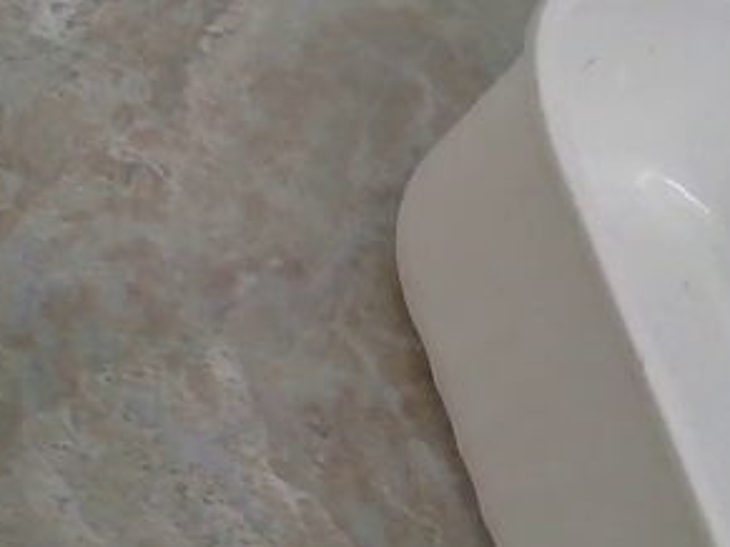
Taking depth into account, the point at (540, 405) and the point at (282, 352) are 54 mm apart.
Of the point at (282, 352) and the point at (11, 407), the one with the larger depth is the point at (282, 352).
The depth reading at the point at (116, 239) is 194 mm.
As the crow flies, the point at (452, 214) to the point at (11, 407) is 95 mm.
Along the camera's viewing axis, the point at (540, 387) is 187 mm out.
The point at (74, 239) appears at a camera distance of 189 mm.
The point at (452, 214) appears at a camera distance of 205 mm.
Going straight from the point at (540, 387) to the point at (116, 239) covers 87 mm.
